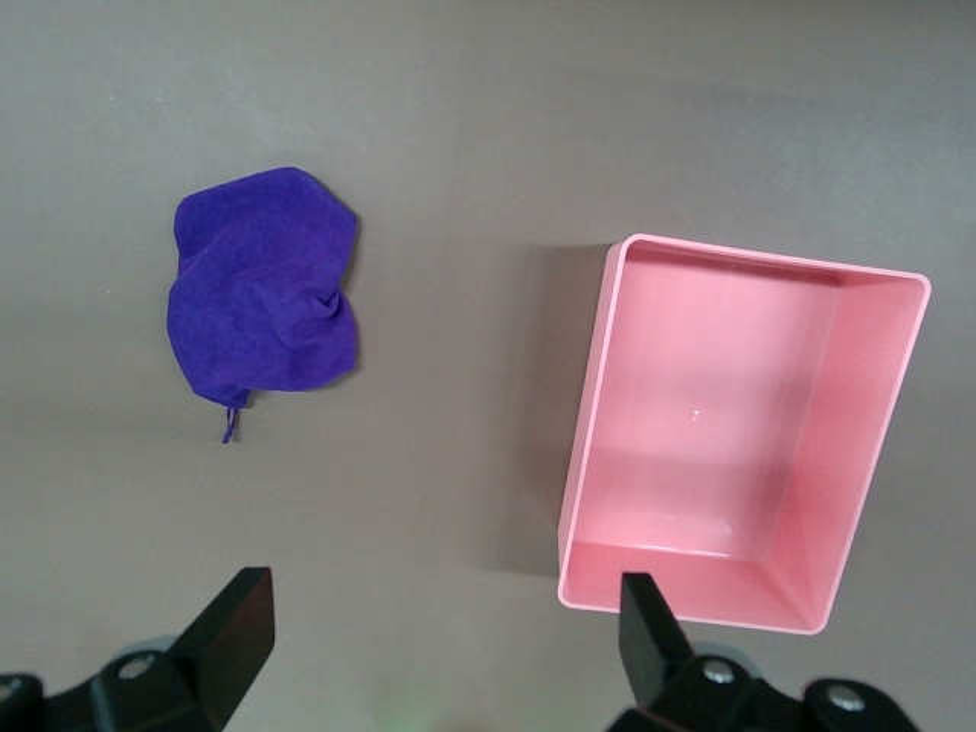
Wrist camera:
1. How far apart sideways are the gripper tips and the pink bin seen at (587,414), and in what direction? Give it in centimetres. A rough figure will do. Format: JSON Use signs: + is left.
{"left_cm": -9}
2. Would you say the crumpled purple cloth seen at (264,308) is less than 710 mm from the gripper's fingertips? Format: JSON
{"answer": true}
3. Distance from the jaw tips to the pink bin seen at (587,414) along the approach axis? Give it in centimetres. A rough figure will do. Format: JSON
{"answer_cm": 33}
